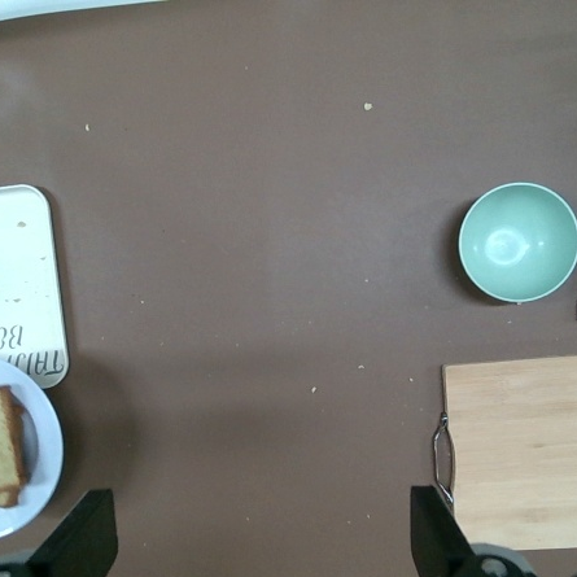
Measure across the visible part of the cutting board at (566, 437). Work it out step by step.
Actual span ≈ 23.5 cm
Edge pixels: (562, 356), (573, 545)
Span in the image = sqrt((573 - 562)^2 + (545 - 356)^2) = 189 px
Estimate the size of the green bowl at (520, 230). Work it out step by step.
Actual span ≈ 13.1 cm
Edge pixels: (476, 284), (562, 199)
Span in the image = sqrt((562 - 476)^2 + (284 - 199)^2) = 121 px
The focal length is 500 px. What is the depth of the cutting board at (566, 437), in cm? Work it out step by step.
Distance from the camera = focal length * actual span / span in the image = 500 * 23.5 / 189 = 62.2 cm
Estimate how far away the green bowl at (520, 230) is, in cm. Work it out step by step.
Distance from the camera = focal length * actual span / span in the image = 500 * 13.1 / 121 = 54.1 cm
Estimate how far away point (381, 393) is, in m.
0.633
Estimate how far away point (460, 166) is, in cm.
61.2
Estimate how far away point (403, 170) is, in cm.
61.7
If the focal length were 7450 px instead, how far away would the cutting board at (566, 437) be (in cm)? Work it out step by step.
Distance from the camera = focal length * actual span / span in the image = 7450 * 23.5 / 189 = 926.3 cm
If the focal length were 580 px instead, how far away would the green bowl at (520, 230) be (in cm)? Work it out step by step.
Distance from the camera = focal length * actual span / span in the image = 580 * 13.1 / 121 = 62.8 cm
